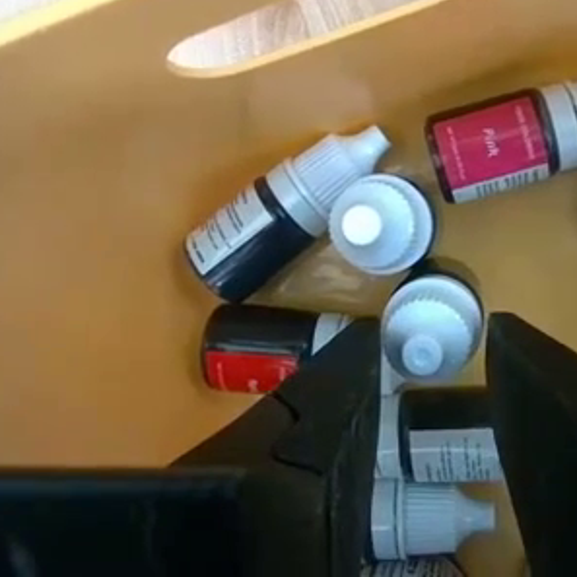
Grasp planning: width of the white-capped bottle at (271,224)? 17 millimeters
how far away is the white-capped bottle at (271,224) from the camera in this shot 130 millimeters
Quick check: width of the red label at (490,140)? 14 millimeters
